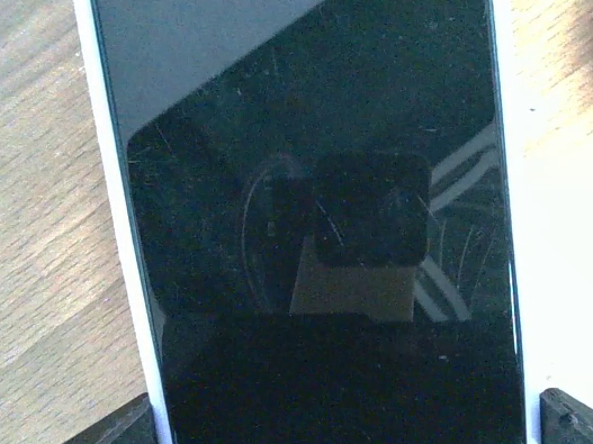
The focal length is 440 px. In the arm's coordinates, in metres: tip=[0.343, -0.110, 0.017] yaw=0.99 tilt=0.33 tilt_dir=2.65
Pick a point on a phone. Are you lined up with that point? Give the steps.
Phone: at (303, 143)
Where the gripper would land: (354, 419)
Gap right in the picture ~ -0.008 m
Gap up in the picture ~ 0.056 m
Picture right, in the arm's axes = (cos(yaw), sin(yaw)) = (cos(0.99), sin(0.99)) = (0.549, 0.836)
Picture up, in the arm's axes = (-sin(yaw), cos(yaw)) = (-0.836, 0.549)
Move = gap right * picture right + gap up * picture up = -0.008 * (0.549, 0.836) + 0.056 * (-0.836, 0.549) = (-0.051, 0.024) m
Goal = tip + move = (0.343, -0.110) + (-0.051, 0.024) = (0.292, -0.086) m
Distance to move = sqrt((-0.051)**2 + 0.024**2) = 0.056 m
Lined up (within 0.02 m)? 0.056 >= 0.02, so no
